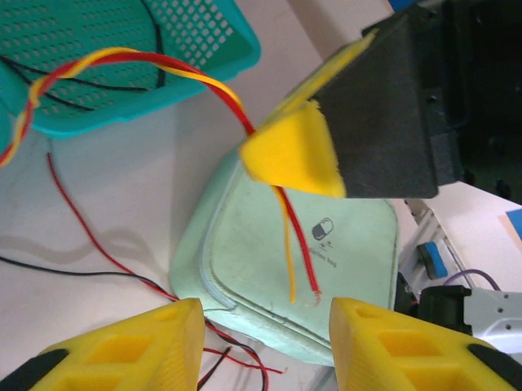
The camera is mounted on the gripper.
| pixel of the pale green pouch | (245, 268) |
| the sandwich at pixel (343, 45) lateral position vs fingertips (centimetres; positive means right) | Sandwich not visible. |
